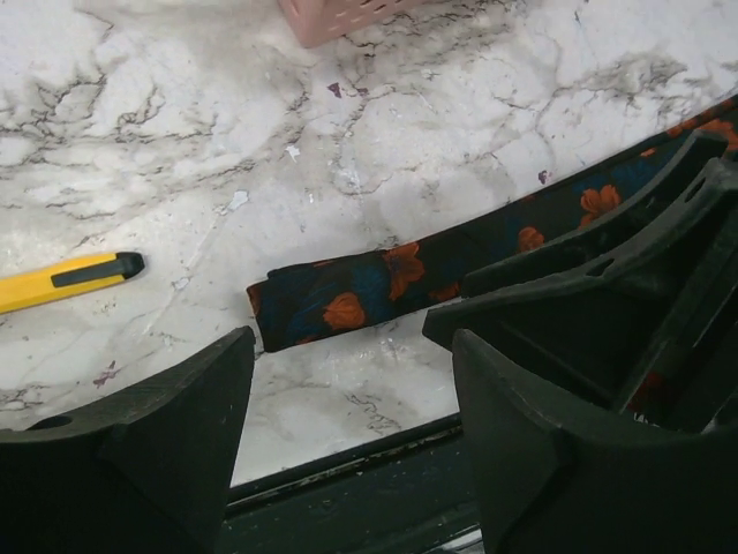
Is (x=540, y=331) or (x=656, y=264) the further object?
(x=540, y=331)

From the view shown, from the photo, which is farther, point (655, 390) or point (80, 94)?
point (80, 94)

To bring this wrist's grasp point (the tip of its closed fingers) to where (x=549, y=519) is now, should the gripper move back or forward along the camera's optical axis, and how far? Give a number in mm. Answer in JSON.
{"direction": "back", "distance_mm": 80}

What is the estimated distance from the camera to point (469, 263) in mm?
277

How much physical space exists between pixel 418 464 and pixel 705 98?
14.39 inches

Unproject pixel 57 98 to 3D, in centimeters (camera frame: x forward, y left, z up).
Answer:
(21.9, 15.5, 9.0)

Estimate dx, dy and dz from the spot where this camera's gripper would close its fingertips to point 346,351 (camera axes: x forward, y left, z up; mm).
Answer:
(117, 9, -22)

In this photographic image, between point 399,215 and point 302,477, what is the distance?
164 millimetres

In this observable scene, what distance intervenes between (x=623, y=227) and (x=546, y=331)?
5.7cm

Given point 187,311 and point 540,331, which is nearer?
point 540,331

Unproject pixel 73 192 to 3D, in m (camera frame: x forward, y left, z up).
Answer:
(0.221, 0.148, 0.045)

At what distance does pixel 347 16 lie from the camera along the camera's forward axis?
23.9 centimetres

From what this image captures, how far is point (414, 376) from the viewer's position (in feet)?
0.918

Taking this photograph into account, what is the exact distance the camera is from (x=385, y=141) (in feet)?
0.899

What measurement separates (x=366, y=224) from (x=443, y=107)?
0.303ft

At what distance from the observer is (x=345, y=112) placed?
266 millimetres

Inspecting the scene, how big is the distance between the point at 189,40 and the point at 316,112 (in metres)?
0.075

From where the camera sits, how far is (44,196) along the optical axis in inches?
8.55

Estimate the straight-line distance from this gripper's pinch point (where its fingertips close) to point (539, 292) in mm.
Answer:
69

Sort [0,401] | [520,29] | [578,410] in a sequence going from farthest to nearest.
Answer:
1. [520,29]
2. [0,401]
3. [578,410]

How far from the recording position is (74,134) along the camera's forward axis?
0.726 ft

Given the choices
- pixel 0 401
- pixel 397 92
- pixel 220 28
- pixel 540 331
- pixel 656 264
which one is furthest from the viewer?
pixel 397 92

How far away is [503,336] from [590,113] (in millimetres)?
231

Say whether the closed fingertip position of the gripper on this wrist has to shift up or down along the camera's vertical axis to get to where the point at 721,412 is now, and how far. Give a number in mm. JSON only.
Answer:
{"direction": "down", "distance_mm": 22}

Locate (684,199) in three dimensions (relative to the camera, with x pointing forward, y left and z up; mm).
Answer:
(133, -93, 25)

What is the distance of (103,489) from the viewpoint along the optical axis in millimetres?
66

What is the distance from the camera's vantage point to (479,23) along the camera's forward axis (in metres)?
0.295
